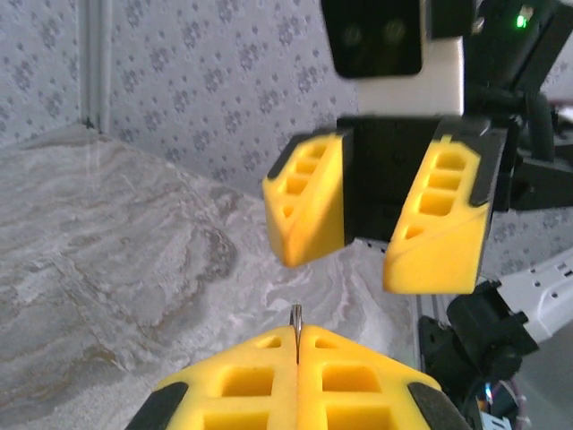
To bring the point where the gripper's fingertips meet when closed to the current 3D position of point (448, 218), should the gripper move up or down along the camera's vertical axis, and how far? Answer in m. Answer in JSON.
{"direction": "up", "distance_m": 0.034}

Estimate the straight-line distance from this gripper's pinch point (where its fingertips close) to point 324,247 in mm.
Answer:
66

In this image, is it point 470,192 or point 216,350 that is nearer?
point 470,192

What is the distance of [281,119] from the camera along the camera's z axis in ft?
2.247

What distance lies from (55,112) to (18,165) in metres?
0.181

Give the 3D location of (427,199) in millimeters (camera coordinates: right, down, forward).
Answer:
(47, -6, 121)

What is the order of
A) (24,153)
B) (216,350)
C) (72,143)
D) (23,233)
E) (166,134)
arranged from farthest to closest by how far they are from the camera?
(166,134) > (72,143) > (24,153) > (23,233) > (216,350)

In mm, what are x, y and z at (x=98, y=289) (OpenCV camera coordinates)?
(-231, 89, 418)

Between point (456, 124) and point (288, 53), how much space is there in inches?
21.45

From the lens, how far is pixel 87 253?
45.7 centimetres

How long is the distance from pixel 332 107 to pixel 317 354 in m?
0.625

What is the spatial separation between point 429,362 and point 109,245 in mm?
457

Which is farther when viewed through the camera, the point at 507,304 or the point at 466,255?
the point at 507,304

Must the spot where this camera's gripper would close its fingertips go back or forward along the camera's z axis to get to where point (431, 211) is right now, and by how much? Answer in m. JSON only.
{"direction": "forward", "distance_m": 0.028}

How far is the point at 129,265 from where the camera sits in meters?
0.462

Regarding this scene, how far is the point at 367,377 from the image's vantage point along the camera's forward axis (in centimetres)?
6.9

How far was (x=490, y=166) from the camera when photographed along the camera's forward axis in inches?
4.86

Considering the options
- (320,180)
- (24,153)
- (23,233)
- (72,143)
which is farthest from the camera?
(72,143)

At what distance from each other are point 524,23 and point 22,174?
646mm

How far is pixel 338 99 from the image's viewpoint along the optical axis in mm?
641

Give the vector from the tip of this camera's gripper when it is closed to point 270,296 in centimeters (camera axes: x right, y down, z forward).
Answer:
(-2.9, 7.9, 40.1)

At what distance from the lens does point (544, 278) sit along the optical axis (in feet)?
1.197

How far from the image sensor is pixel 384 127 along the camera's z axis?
0.547ft

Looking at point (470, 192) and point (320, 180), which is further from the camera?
point (320, 180)

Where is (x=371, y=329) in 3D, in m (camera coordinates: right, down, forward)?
(0.115, 0.163, 0.503)

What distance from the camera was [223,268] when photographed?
0.510 m

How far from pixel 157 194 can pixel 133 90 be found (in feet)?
0.917
